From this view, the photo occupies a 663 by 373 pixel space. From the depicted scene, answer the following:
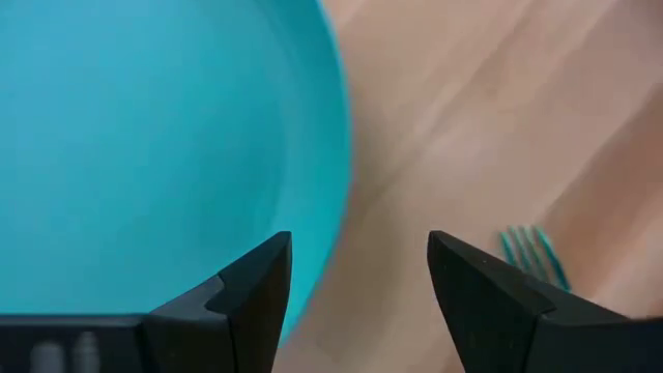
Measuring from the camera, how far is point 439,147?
0.161 m

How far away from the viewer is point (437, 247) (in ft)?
0.323

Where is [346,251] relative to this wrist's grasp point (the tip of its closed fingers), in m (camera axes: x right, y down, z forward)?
(-0.004, 0.010, 0.049)

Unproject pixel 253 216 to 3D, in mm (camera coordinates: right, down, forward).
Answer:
(-38, 12, 157)

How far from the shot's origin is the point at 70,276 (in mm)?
154

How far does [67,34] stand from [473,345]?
0.209 metres

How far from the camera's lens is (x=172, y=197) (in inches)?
6.12

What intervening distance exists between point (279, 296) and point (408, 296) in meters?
0.089

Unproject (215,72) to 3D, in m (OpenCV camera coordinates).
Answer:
(-0.056, -0.056, 0.158)

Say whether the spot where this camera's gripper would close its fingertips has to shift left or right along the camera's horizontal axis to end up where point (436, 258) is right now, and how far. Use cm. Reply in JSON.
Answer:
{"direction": "right", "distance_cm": 2.0}

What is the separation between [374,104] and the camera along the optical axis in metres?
0.161

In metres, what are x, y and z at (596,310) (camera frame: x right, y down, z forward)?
(0.048, 0.022, 0.060)

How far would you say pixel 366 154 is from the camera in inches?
6.30

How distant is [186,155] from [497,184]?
0.148 metres

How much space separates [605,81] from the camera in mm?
164

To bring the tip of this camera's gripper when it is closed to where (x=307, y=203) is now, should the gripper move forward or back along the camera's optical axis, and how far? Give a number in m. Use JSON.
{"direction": "forward", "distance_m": 0.041}

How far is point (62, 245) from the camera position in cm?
15.4

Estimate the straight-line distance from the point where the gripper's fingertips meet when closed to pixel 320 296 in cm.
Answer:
5.9

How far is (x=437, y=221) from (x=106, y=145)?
0.526 feet

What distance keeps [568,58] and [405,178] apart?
0.331ft

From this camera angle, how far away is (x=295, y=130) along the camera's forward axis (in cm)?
15.6

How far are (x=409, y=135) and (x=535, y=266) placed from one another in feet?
0.285
